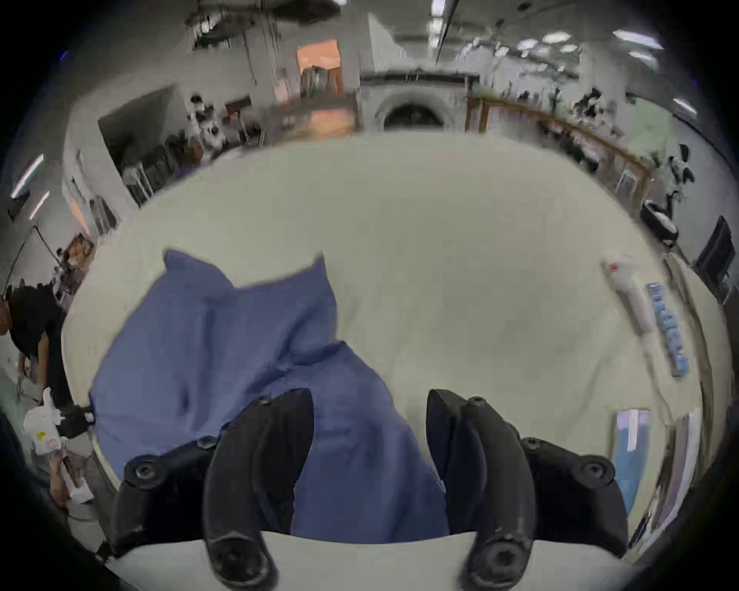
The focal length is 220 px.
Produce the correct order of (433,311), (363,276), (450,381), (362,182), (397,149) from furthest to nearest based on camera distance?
1. (397,149)
2. (362,182)
3. (363,276)
4. (433,311)
5. (450,381)

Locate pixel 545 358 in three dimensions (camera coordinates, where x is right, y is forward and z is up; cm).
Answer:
(15.3, 14.6, -5.5)

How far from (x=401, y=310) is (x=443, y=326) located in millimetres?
39

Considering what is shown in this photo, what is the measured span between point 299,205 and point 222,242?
136mm

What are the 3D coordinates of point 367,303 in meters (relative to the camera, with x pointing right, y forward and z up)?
(-0.001, 0.197, -0.007)

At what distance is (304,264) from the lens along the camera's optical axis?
9.29 inches

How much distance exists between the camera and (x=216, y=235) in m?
0.302

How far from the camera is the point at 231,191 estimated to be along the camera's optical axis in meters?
0.406

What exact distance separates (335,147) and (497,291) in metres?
0.530

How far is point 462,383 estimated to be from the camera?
14.7 centimetres

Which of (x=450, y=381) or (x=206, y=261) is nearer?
(x=450, y=381)

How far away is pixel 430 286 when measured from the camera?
201 millimetres

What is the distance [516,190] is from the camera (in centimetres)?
30.0

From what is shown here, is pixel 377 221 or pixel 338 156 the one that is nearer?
pixel 377 221

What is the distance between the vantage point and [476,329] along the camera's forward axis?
17.0 cm

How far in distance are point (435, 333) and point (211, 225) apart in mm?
416

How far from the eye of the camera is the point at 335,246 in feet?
0.808

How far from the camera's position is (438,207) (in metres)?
0.276

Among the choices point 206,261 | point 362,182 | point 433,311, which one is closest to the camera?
point 433,311

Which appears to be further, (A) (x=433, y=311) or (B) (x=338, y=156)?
(B) (x=338, y=156)

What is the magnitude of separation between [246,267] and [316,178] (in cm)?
23.3

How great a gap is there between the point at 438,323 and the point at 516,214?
0.738ft

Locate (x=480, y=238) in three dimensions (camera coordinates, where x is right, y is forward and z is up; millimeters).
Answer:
(132, 233, 68)
